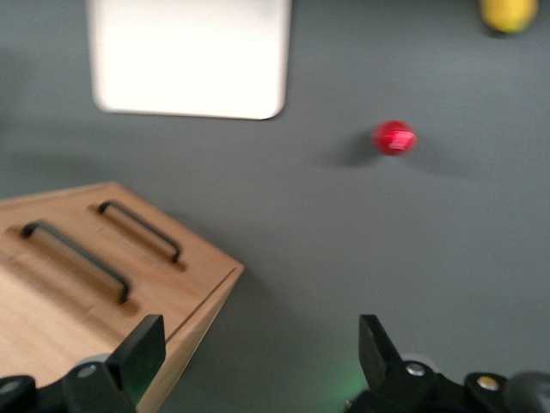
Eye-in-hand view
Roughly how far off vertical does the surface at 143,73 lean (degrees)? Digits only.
90

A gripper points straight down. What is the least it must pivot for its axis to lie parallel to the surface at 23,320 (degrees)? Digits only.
42

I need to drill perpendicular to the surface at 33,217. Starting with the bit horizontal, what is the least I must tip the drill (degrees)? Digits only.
4

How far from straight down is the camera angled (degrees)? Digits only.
17

